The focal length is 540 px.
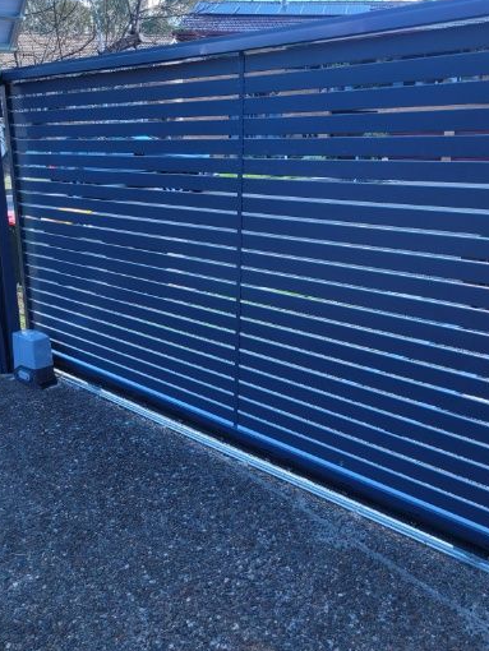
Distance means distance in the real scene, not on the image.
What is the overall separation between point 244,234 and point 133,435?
52.2 inches

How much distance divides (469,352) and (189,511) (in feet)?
4.53

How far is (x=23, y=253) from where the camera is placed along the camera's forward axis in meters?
3.96

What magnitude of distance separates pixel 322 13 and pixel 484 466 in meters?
13.5

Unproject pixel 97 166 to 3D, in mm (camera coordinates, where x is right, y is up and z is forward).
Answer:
(-882, 955, 3200)

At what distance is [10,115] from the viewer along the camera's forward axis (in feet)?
12.0

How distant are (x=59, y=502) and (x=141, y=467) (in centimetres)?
42

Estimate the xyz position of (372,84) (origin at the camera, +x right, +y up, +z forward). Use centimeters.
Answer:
(49, 93, 206)

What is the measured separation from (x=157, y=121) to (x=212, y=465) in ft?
5.99

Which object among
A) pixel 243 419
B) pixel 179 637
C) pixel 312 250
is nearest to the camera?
pixel 179 637

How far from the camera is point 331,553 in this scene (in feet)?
7.31

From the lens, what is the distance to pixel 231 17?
12.2 metres

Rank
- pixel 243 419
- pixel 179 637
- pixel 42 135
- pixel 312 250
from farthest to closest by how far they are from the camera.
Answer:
pixel 42 135
pixel 243 419
pixel 312 250
pixel 179 637

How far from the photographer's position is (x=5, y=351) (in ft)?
12.7

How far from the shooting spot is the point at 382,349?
7.47ft

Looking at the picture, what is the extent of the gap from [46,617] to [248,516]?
0.89 meters

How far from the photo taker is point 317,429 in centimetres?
260

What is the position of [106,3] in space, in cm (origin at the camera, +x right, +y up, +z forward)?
(-184, 430, 701)

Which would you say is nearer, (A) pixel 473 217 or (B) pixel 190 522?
(A) pixel 473 217

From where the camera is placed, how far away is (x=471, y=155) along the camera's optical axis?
6.18 feet

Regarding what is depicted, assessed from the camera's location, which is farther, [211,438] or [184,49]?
[211,438]

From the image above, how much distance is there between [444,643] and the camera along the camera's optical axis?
1.83m

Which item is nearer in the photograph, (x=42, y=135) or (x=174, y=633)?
(x=174, y=633)
